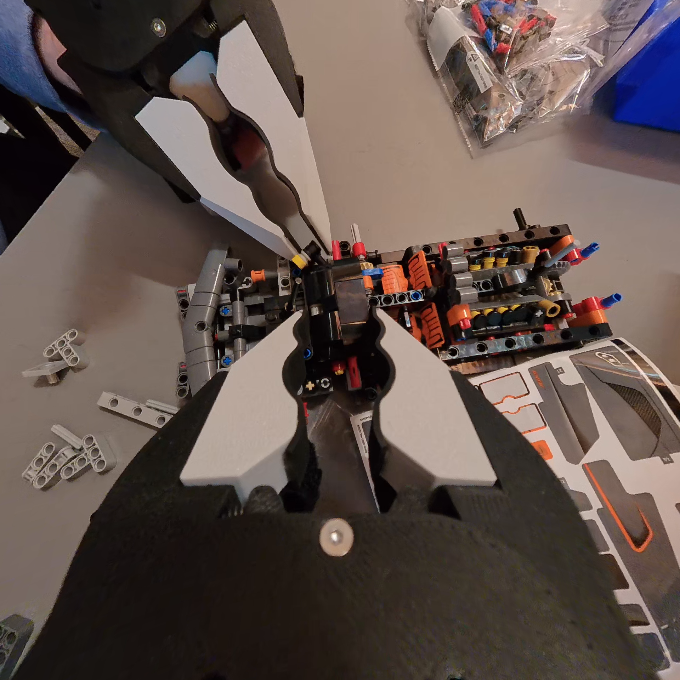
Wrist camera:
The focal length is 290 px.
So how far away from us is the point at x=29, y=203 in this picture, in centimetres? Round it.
29 cm
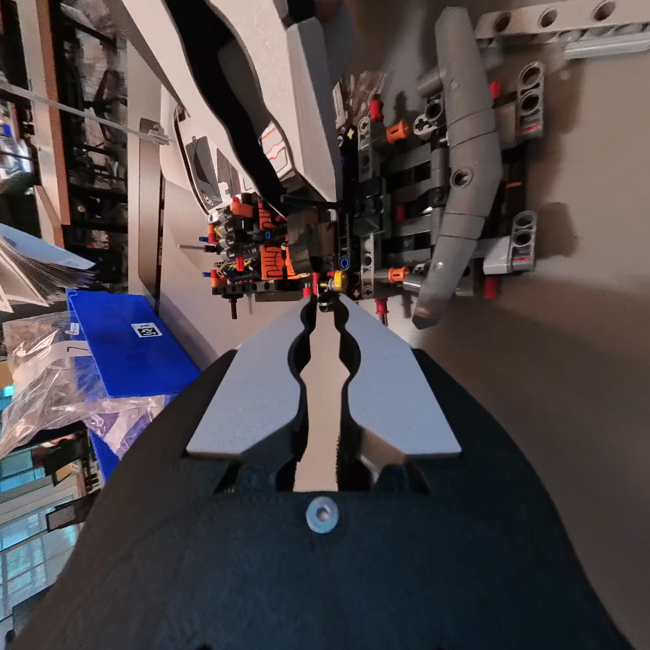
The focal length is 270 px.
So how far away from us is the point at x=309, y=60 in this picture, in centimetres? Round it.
9 cm
